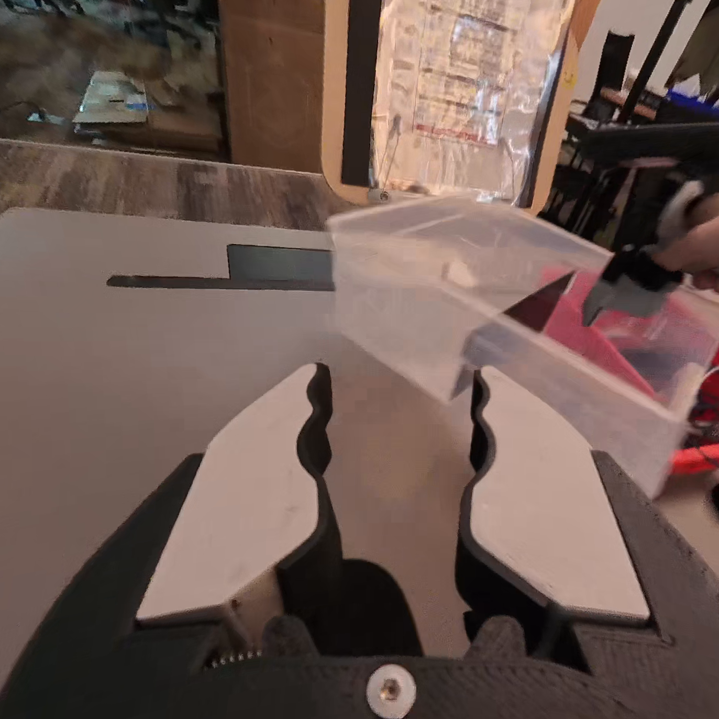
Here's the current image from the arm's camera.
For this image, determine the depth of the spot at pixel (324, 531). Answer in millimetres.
Around 72 mm.
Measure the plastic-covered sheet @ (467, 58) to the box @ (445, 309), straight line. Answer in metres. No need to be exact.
Around 0.41 m.
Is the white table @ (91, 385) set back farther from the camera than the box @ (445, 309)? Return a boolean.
True
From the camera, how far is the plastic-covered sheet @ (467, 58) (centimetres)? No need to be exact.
Around 54 cm.
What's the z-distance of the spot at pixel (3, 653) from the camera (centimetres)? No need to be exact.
Around 27 cm.
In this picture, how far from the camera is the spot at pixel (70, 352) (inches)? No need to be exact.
Around 18 in.
